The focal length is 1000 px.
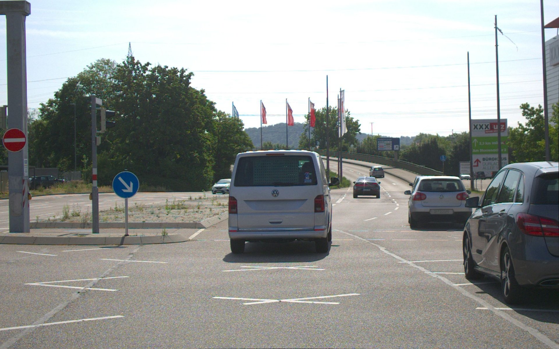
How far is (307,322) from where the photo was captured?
9.60m

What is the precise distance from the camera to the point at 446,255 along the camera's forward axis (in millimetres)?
17752

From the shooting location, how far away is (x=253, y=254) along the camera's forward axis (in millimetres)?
18515

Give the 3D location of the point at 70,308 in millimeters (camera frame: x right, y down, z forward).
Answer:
(-2246, 1487, 10832)

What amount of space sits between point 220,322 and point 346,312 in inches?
54.4

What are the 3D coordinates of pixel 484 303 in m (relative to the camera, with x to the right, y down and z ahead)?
(2.25, 1.44, 10.88)

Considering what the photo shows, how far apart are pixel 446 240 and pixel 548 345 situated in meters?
14.3

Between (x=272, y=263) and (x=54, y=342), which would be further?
(x=272, y=263)

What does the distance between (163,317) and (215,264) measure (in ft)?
19.9

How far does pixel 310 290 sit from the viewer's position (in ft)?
41.2

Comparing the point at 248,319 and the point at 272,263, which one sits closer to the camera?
the point at 248,319

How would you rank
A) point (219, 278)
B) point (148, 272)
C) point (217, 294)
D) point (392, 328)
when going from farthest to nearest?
point (148, 272) → point (219, 278) → point (217, 294) → point (392, 328)

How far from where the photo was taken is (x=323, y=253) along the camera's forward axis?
18.4 m

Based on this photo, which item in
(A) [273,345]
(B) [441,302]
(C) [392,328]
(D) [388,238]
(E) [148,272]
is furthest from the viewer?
(D) [388,238]

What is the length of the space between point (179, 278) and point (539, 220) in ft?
18.6

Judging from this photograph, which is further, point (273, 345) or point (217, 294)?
point (217, 294)

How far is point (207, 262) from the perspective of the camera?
55.5ft

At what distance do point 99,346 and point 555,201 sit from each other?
14.8 ft

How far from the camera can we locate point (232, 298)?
11.7 meters

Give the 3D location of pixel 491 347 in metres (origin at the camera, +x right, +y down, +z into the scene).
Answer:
(1.75, 1.45, 8.21)

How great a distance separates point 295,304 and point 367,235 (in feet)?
44.4

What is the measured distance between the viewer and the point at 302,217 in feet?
57.6

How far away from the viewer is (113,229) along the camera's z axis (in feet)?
85.7
